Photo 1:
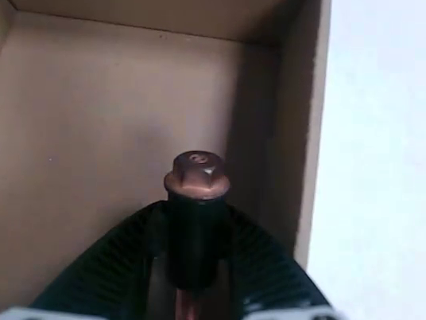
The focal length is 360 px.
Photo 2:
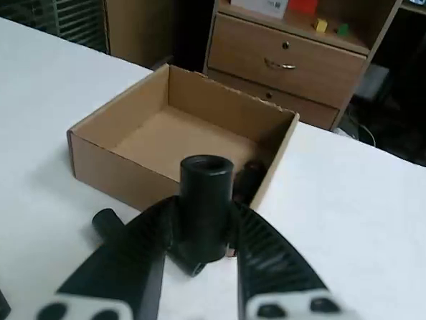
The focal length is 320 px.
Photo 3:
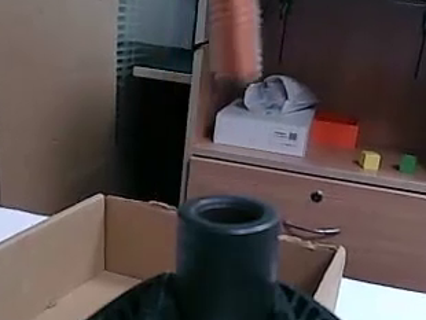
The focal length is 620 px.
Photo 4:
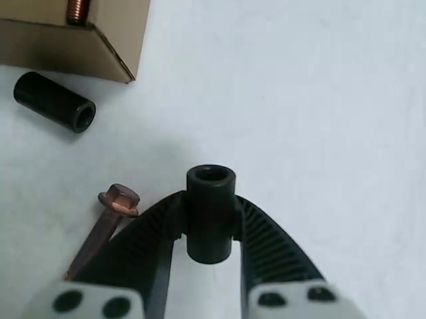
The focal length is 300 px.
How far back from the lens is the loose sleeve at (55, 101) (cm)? 14.9 centimetres.
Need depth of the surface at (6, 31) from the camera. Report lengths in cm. 12.7 centimetres.
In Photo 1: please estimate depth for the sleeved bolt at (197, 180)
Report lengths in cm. 11.5 centimetres.
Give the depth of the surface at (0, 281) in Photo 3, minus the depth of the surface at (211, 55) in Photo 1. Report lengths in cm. 14.1 centimetres.
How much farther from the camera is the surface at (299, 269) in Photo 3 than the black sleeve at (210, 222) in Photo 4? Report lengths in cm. 28.3 centimetres.
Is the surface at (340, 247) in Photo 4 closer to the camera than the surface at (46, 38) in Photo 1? Yes.
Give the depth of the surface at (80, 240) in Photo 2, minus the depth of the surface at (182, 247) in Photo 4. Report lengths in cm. 6.9 centimetres.
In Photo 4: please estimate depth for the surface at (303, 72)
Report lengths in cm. 17.0 centimetres.
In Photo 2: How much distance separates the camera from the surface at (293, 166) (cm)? 33.3 centimetres.
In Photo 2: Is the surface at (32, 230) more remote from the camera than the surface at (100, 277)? Yes.
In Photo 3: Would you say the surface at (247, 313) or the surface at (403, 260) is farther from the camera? The surface at (403, 260).
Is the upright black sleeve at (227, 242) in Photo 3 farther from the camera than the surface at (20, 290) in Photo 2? No.
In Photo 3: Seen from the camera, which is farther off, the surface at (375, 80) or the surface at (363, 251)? The surface at (375, 80).
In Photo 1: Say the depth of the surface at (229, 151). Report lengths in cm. 18.4 centimetres.
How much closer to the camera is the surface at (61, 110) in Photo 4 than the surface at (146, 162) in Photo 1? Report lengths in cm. 3.2 centimetres.
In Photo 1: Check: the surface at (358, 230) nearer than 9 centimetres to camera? No.
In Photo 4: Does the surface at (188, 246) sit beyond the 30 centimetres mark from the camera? No.
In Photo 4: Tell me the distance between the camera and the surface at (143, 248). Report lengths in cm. 9.9 centimetres.
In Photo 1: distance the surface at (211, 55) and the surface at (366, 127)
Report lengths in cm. 9.1 centimetres.
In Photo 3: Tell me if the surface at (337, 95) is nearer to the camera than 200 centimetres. Yes.
